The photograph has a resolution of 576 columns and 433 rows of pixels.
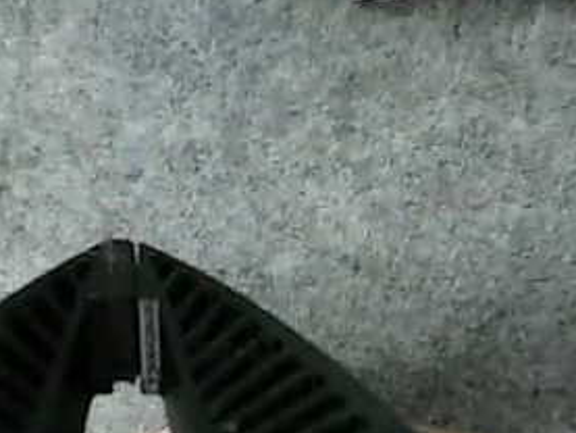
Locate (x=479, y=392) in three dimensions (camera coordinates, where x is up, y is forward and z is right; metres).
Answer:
(-0.038, 0.218, 0.041)

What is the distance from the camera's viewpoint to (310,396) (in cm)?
10.1

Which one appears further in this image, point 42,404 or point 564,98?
point 564,98

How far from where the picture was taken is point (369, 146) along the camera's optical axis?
18.8 cm

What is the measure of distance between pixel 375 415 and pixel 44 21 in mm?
105

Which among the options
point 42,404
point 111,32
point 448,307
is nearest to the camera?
point 42,404

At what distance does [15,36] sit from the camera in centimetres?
17.1

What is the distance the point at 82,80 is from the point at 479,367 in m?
0.106

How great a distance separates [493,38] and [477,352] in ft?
0.230

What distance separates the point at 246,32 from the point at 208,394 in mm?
89

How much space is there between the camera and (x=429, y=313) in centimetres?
20.8

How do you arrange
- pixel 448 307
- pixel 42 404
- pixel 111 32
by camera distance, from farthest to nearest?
pixel 448 307
pixel 111 32
pixel 42 404

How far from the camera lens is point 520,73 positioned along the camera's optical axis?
7.26 inches

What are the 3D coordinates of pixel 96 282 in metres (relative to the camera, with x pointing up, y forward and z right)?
(-0.009, 0.124, -0.025)

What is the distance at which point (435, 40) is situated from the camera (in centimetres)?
18.0

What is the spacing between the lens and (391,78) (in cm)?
18.2

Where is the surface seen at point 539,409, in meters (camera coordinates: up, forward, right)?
(-0.041, 0.221, 0.054)

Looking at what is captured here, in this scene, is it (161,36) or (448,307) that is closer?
(161,36)

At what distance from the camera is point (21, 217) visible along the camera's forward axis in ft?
0.617

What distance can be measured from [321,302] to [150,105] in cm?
5.7

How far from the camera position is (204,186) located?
18.7cm

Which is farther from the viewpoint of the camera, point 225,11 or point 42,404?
point 225,11
